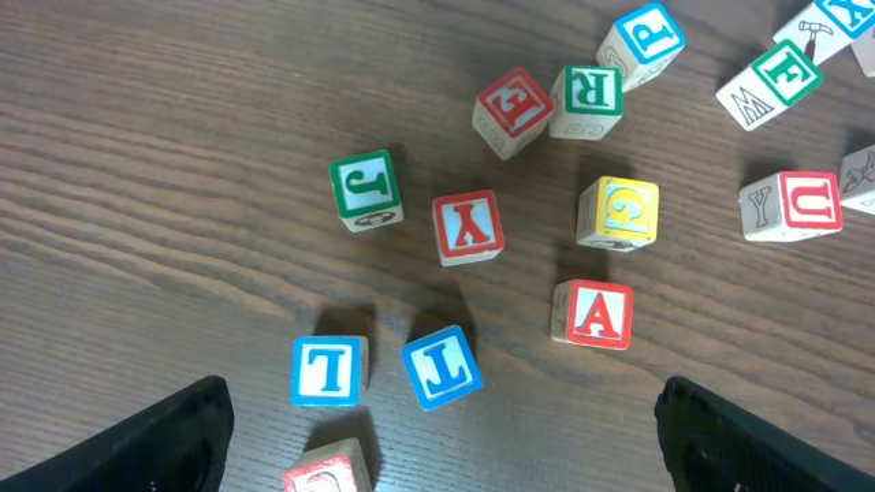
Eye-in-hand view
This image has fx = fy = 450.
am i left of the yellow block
Yes

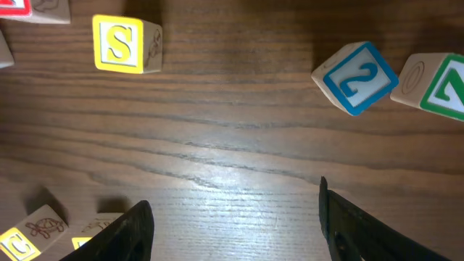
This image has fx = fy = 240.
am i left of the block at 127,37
No

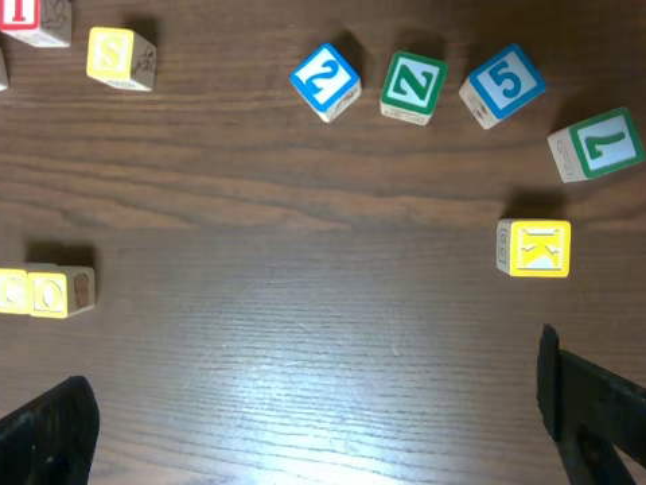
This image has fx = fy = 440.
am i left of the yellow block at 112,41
No

